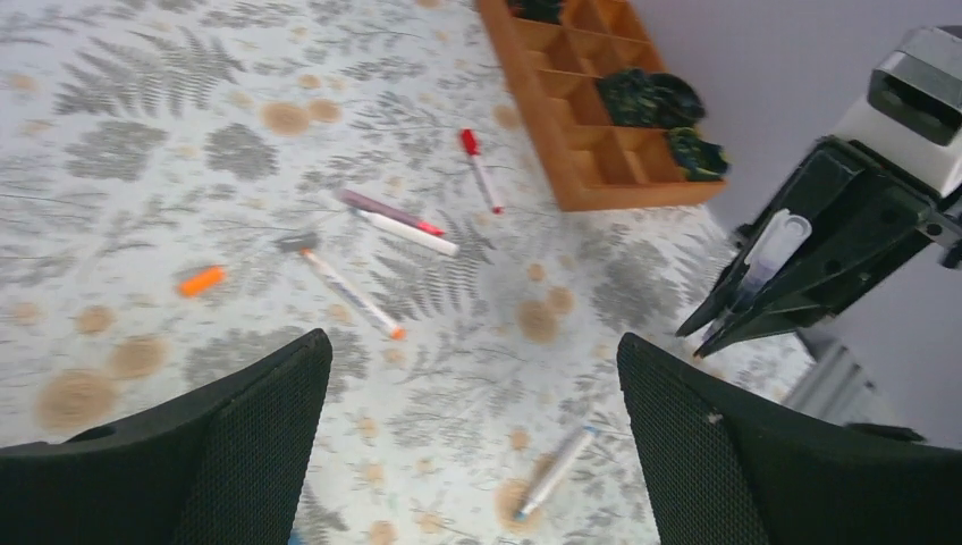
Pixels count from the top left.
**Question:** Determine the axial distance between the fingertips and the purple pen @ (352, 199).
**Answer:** Approx. 26.4 cm

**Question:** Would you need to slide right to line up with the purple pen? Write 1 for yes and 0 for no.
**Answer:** 0

